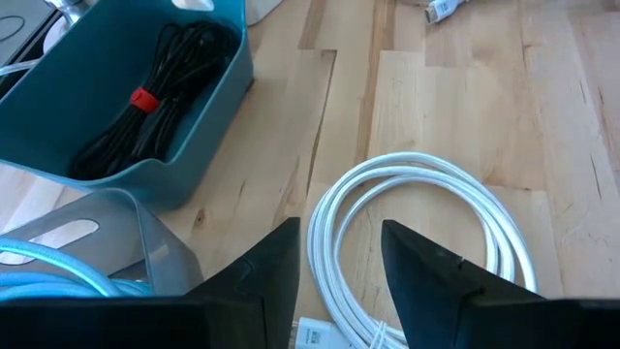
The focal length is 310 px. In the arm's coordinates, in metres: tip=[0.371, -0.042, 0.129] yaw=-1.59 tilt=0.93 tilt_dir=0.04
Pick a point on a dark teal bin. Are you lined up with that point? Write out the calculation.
Dark teal bin: pixel (68, 100)
Going straight down, the gripper lands at: (344, 300)
Offset right in the picture: about -0.231 m
Offset up in the picture: about 0.162 m
Picture right, in the arm's axes = (cos(yaw), sin(yaw)) = (cos(-1.59), sin(-1.59)) = (-0.019, -1.000)
Picture up, in the arm's axes = (-sin(yaw), cos(yaw)) = (1.000, -0.019)
Move = offset right * picture right + offset up * picture up = -0.231 * (-0.019, -1.000) + 0.162 * (1.000, -0.019) = (0.166, 0.228) m
Target = tip + move = (0.371, -0.042) + (0.166, 0.228) = (0.537, 0.186) m
Distance to move = sqrt(0.166^2 + 0.228^2) = 0.282 m
Lined up (within 0.02 m)? 0.282 >= 0.02, so no
